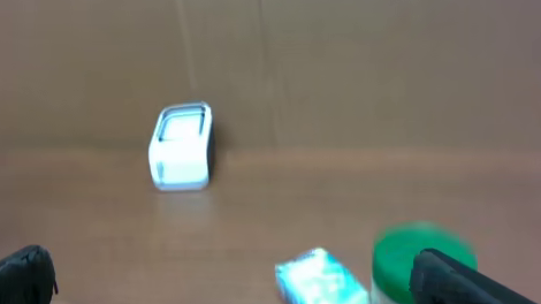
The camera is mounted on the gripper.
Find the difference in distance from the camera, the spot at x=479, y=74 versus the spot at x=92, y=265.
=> 0.122 m
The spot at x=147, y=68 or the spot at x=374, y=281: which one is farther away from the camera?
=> the spot at x=147, y=68
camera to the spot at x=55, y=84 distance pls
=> 0.730 m
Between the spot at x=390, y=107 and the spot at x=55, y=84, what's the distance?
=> 0.649 m
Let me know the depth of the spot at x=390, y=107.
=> 0.585 m
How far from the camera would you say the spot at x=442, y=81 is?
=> 0.551 m
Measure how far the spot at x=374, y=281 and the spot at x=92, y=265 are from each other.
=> 0.309 m
